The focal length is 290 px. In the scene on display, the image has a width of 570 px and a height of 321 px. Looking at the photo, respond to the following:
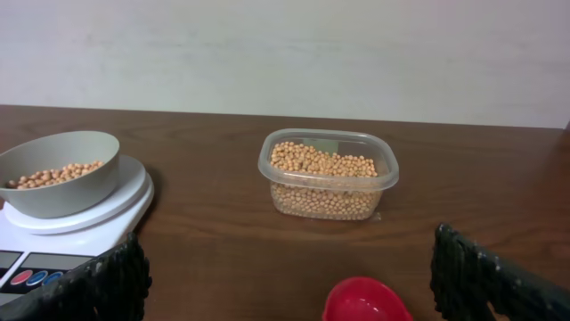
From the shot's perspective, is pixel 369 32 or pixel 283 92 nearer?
pixel 369 32

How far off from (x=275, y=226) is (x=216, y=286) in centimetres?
9.7

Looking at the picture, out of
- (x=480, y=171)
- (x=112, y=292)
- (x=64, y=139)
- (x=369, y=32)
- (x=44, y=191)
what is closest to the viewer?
(x=112, y=292)

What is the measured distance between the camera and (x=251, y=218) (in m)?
0.357

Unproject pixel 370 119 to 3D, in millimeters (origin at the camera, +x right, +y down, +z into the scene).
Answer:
(191, -84, 622)

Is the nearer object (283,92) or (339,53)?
(339,53)

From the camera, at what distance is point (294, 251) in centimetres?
31.3

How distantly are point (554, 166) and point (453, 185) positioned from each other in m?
0.206

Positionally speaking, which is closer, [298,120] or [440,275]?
[440,275]

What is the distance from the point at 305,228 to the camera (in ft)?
1.122

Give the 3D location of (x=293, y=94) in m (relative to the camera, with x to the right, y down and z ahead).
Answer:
(0.023, -0.133, 0.602)

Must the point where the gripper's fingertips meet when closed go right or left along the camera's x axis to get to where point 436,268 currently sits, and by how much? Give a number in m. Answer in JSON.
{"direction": "right", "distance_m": 0.047}

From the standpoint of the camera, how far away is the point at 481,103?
1.954 feet

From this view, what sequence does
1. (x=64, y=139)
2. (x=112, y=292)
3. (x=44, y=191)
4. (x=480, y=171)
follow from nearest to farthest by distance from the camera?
1. (x=112, y=292)
2. (x=44, y=191)
3. (x=64, y=139)
4. (x=480, y=171)

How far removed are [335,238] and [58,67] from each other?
0.650 meters

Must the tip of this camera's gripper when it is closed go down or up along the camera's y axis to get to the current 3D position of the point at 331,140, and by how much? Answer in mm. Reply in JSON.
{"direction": "up", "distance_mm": 60}

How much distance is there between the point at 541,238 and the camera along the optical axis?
1.096 ft

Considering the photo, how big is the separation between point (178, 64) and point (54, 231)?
15.44 inches

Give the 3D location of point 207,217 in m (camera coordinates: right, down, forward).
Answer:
(-0.091, 0.071, 0.356)

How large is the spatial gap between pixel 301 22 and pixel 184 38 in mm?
225

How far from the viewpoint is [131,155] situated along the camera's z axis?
0.480 meters

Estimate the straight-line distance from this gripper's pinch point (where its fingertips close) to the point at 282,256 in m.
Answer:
0.223

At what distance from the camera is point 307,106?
61.4 cm

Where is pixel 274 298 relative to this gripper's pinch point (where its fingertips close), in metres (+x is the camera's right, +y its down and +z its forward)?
(-0.007, 0.094, 0.172)

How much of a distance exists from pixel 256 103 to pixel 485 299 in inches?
22.77

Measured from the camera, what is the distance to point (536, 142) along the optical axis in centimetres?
54.8

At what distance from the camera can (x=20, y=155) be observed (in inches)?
12.60
